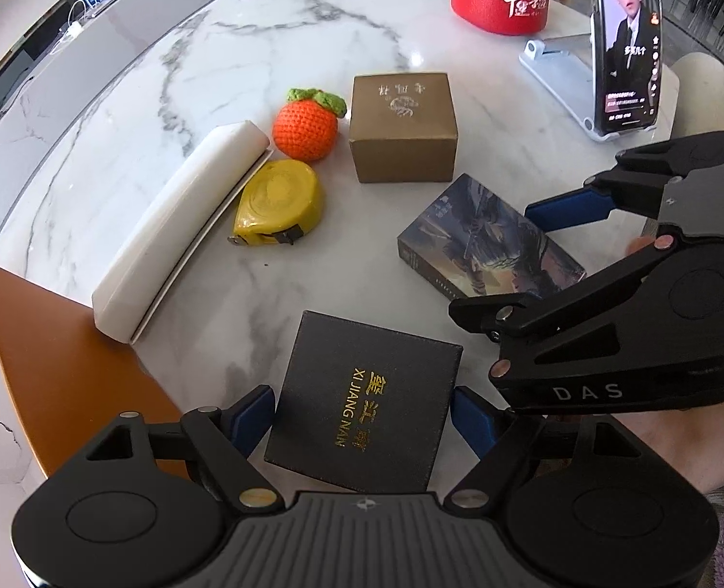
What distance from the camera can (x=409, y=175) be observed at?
0.208 metres

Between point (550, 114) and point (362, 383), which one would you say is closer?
point (362, 383)

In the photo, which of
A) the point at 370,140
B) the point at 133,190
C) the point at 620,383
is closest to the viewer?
the point at 620,383

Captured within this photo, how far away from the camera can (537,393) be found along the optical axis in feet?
0.292

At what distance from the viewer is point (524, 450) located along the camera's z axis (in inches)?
2.88

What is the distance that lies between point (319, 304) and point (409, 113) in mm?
118

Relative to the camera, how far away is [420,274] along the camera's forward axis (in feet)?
0.635

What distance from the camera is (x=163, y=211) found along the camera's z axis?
18.8 cm

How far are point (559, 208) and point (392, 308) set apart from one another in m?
0.105

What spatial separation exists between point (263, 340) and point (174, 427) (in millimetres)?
114

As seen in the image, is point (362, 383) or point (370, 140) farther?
point (370, 140)

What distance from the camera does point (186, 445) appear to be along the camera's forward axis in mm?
82

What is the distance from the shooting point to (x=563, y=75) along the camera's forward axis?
0.223 meters

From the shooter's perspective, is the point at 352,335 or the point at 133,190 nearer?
the point at 352,335

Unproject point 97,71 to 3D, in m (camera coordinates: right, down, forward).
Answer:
(-1.097, -0.940, 0.972)

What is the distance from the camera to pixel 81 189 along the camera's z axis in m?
0.274

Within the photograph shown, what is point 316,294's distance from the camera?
203mm

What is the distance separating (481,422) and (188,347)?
6.97 inches

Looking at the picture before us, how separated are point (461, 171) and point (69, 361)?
247 millimetres

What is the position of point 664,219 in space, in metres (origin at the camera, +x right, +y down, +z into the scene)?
(0.098, -0.025, 0.085)

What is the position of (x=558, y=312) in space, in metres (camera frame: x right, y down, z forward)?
(0.061, 0.005, 0.101)

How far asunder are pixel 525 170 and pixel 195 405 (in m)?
0.256

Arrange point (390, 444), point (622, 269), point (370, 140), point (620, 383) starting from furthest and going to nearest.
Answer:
point (370, 140)
point (390, 444)
point (622, 269)
point (620, 383)
